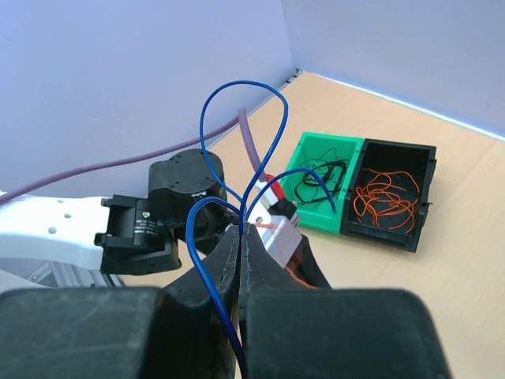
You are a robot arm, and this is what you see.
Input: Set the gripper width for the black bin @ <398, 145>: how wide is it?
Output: I'd estimate 118 millimeters.
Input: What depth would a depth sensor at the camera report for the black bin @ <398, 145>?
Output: Estimated at 545 millimeters.
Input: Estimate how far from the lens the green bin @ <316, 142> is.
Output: It's 617 millimeters away.
